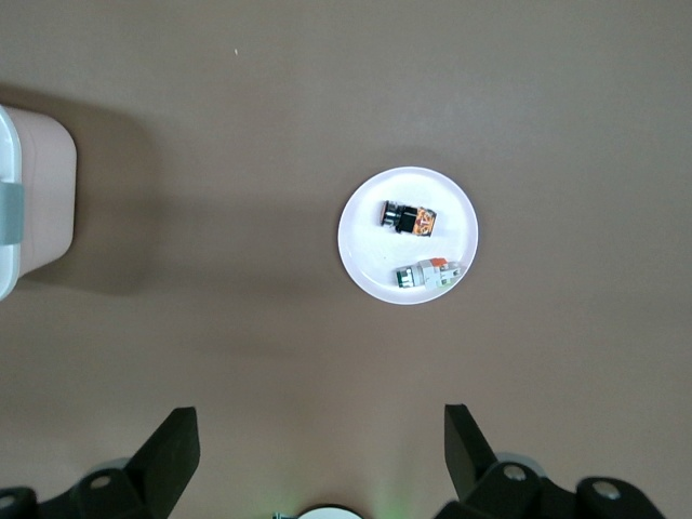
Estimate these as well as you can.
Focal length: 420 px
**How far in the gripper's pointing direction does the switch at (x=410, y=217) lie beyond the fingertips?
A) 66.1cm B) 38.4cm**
B

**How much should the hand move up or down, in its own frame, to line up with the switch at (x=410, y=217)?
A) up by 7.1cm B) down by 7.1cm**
A

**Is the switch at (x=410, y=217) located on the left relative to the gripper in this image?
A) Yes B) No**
B

